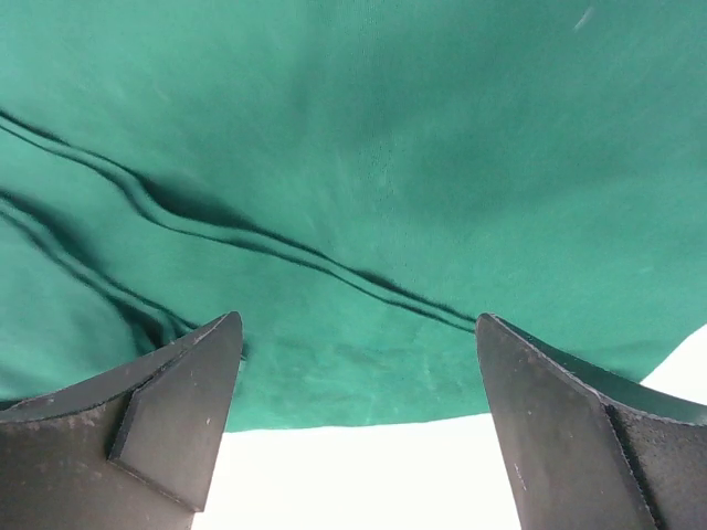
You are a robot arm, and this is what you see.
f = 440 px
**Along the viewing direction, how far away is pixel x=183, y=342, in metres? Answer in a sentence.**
From the viewpoint of this photo, pixel x=183, y=342 is 0.113 m away.

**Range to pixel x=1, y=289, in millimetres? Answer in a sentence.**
From the lens, pixel x=1, y=289 is about 244 mm away.

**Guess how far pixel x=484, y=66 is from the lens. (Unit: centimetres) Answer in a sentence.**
The z-distance from the camera to pixel x=484, y=66 is 14.5 cm.

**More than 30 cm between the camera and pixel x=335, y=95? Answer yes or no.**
no

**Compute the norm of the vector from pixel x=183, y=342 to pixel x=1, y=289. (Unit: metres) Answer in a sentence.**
The distance from pixel x=183, y=342 to pixel x=1, y=289 is 0.206 m.

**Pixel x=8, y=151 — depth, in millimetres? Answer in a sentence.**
The distance between the lens and pixel x=8, y=151 is 206 mm.

